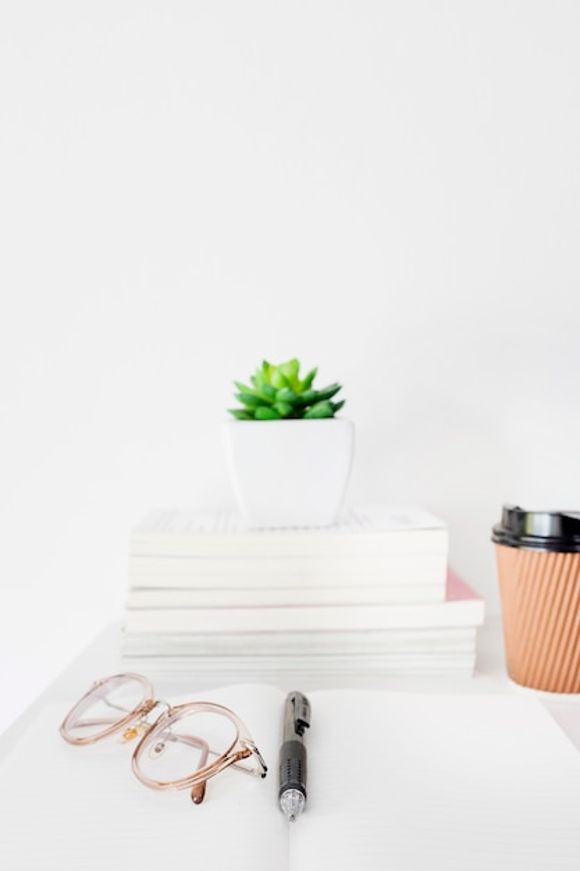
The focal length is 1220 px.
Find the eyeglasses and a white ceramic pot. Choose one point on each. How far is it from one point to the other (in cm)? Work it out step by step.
Eyeglasses: pixel (164, 738), depth ≈ 63.2 cm
White ceramic pot: pixel (290, 469), depth ≈ 81.0 cm
Offset across the image ≈ 14.9 cm
Depth offset = 81.0 − 63.2 = 17.8 cm
Distance = √(offset across the image² + depth offset²) = √(14.9² + 17.8²) = 23.2 cm
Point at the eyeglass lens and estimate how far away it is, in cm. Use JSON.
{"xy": [184, 745], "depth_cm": 63.7}
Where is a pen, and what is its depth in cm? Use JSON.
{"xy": [294, 756], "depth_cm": 61.2}
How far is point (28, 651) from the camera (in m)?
0.96
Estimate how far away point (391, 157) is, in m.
0.96
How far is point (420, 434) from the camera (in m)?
0.96
